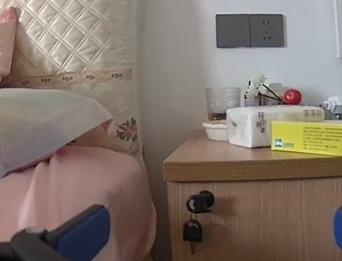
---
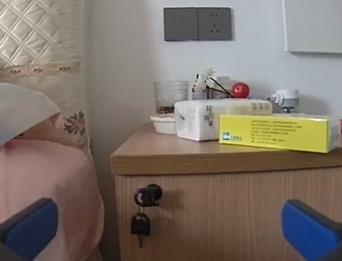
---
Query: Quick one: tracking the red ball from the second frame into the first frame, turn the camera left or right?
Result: Right.
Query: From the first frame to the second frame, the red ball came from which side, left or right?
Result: Right.
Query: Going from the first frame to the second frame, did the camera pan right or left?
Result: Right.
